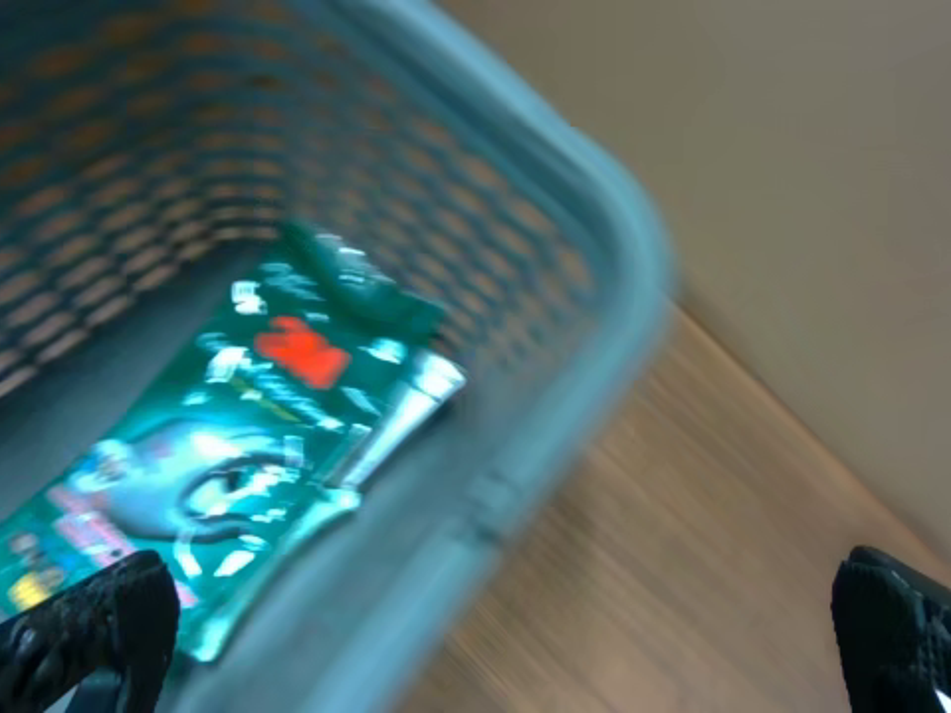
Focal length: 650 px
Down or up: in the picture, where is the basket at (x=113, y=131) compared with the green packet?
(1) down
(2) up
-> (2) up
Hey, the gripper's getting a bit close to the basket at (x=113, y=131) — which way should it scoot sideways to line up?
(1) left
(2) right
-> (1) left
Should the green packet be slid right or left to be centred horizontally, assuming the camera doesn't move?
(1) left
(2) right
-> (2) right
